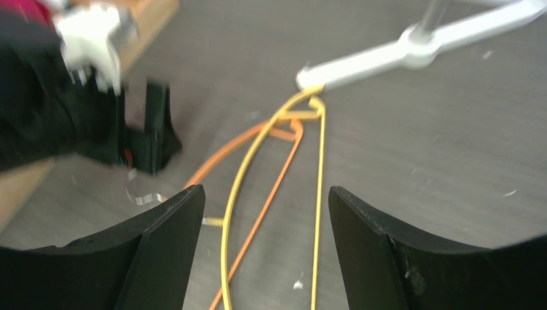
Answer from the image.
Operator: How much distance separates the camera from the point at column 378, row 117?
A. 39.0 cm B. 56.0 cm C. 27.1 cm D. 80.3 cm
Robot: A
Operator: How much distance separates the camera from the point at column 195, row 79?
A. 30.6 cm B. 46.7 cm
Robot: B
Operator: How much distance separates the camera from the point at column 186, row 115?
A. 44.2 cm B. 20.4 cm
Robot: A
